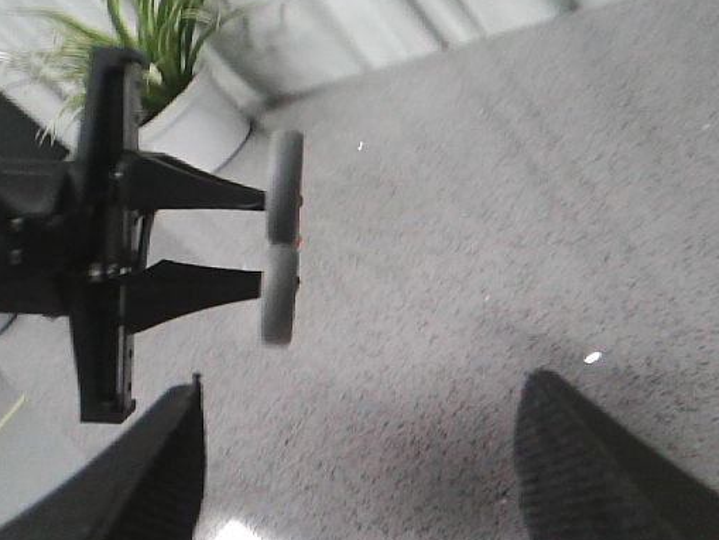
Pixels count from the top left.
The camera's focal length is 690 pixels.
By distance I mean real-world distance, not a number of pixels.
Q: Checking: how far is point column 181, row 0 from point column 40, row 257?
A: Approx. 86.3 centimeters.
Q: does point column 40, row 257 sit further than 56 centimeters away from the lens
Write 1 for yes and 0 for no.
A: 0
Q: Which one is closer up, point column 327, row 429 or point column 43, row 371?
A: Point column 327, row 429.
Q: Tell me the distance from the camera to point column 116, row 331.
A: Approx. 29.2 centimeters.
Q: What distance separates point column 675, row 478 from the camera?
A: Approx. 8.1 centimeters.
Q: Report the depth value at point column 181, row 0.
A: Approx. 102.9 centimeters.
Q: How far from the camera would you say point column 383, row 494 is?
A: Approx. 44.5 centimeters.
